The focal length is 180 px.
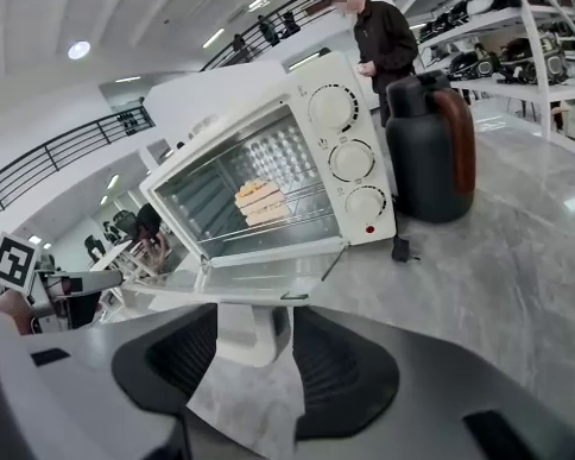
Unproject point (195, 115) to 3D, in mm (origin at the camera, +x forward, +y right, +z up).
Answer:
(3508, -2159, 2790)

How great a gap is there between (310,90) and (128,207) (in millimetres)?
8006

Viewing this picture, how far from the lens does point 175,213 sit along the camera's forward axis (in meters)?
0.345

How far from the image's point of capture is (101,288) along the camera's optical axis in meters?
0.161

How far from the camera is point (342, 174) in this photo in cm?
21.5

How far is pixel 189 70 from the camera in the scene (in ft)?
14.785

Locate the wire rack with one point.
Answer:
(266, 224)

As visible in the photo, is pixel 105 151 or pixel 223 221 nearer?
pixel 223 221

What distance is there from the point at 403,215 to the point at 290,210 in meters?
0.208

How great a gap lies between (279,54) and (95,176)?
559.2 cm

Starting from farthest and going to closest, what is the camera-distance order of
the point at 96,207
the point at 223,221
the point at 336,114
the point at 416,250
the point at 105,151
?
1. the point at 96,207
2. the point at 105,151
3. the point at 223,221
4. the point at 416,250
5. the point at 336,114

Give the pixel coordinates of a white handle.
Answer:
[252, 333]

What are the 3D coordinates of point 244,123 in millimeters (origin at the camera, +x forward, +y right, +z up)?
(196, -50, 133)

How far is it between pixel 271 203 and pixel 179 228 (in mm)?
223

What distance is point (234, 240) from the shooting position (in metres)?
0.456

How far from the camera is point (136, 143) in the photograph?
346.8 cm

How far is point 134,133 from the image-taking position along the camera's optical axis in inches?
134.62

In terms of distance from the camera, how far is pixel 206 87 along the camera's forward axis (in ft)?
10.005

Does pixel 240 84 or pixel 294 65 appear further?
pixel 294 65
